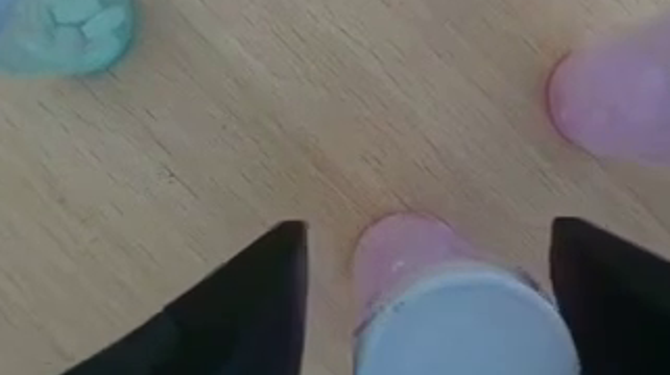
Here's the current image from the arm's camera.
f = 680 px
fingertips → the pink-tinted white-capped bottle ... 3.8 centimetres
